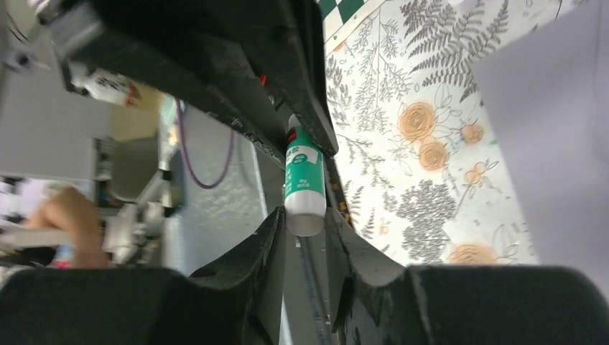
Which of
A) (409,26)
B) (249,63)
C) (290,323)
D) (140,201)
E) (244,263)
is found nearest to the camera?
(244,263)

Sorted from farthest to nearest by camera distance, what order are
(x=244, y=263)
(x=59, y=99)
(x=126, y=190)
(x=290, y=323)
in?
(x=59, y=99), (x=126, y=190), (x=290, y=323), (x=244, y=263)

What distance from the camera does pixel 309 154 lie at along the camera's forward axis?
0.157 meters

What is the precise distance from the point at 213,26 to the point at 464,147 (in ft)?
0.762

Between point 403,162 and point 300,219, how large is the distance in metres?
0.213

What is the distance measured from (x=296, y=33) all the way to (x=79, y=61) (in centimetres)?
7.1

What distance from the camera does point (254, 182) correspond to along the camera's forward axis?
51.8 cm

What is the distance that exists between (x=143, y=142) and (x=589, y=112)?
175.4cm

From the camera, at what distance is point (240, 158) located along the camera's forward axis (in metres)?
0.560

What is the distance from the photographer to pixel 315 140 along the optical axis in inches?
6.34

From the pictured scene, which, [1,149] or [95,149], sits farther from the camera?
[95,149]

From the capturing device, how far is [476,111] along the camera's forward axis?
0.273 meters

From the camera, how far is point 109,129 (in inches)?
84.67

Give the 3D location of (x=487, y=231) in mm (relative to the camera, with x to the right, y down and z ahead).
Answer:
(149, 45, 255)

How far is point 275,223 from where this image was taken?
118 mm

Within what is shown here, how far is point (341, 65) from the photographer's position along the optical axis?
405 millimetres

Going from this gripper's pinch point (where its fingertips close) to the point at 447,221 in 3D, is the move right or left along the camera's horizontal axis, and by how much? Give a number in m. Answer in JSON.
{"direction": "right", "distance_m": 0.127}

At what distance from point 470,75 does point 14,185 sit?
2938 mm

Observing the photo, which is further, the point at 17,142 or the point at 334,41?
the point at 17,142

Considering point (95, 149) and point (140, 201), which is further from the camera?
point (95, 149)

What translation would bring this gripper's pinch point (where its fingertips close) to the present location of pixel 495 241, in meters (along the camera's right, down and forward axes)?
(0.154, 0.035, 0.101)

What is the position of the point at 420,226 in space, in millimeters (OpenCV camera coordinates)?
(109, 49, 299)

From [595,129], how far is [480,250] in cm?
11.8

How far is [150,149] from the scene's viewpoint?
5.250ft

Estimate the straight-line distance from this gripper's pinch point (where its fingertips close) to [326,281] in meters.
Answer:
0.255

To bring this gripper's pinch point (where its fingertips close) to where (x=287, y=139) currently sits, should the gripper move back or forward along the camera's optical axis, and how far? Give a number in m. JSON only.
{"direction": "forward", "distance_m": 0.021}

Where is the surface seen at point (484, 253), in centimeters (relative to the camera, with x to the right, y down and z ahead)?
(14.7, 6.4, 25.5)
